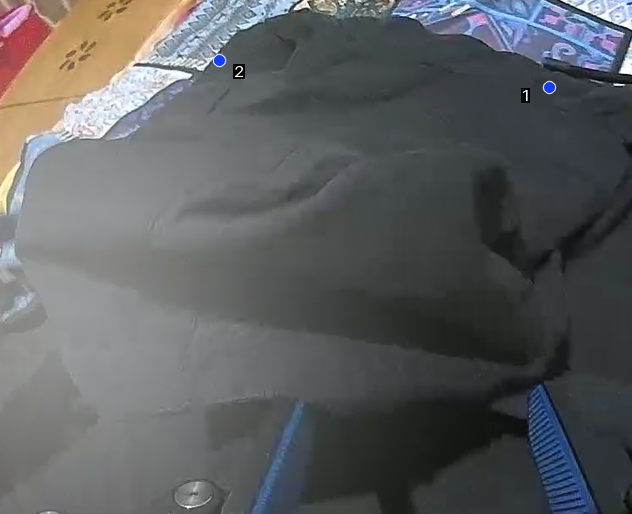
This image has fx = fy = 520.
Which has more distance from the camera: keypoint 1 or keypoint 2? keypoint 2
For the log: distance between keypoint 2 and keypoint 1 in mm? 308 mm
